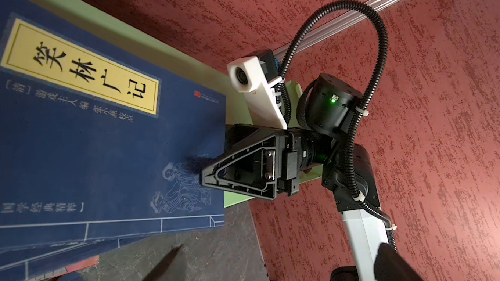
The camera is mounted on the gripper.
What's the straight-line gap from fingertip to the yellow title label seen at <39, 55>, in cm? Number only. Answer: 17.8
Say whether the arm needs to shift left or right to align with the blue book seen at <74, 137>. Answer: left
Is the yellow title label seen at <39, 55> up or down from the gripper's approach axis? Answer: up
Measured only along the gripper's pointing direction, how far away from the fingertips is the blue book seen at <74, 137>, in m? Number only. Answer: 0.070
